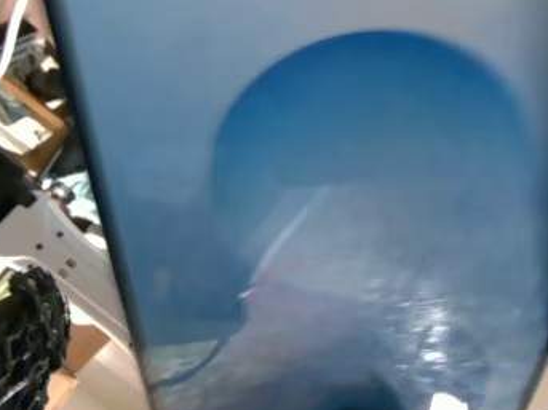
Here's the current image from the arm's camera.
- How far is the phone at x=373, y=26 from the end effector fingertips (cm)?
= 5.6
